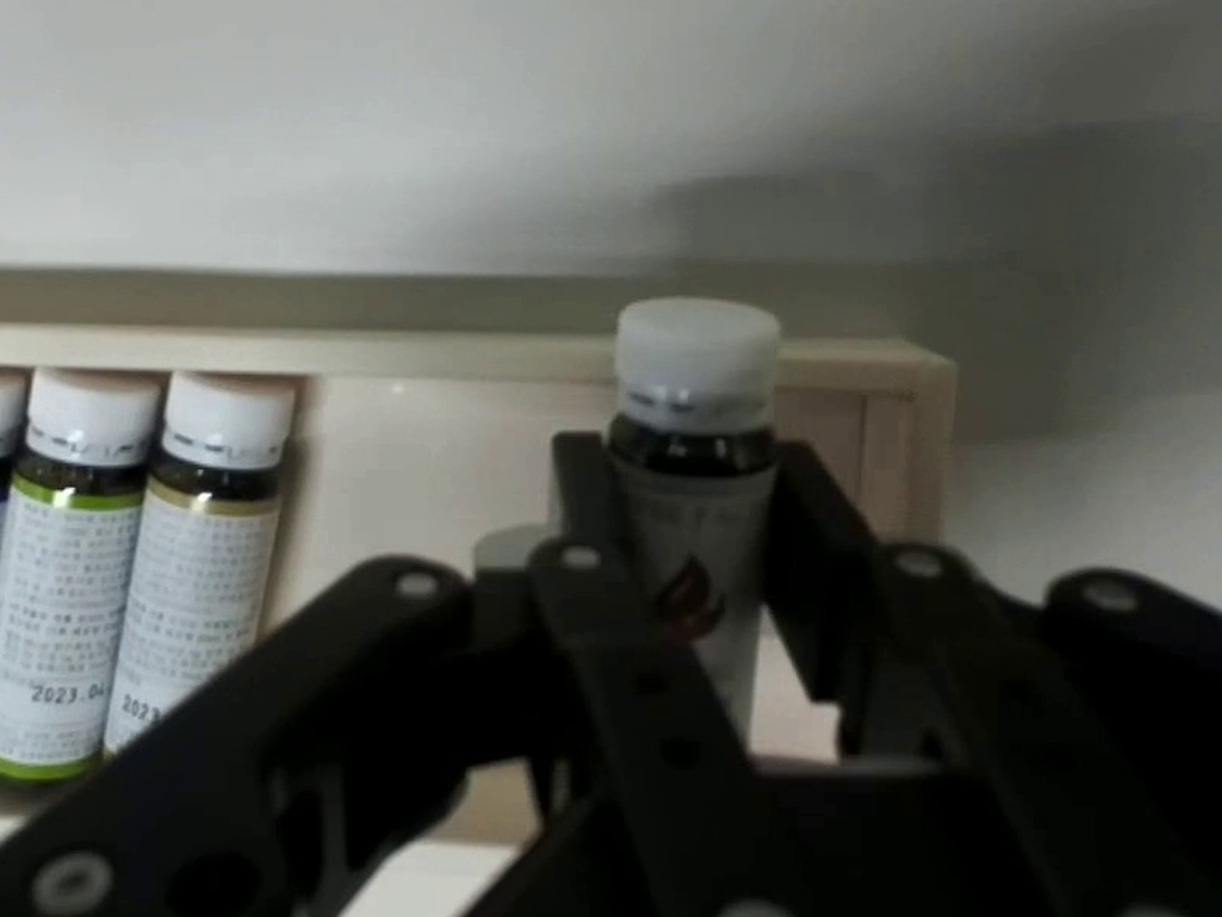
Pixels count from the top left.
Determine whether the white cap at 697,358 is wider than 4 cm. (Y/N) N.
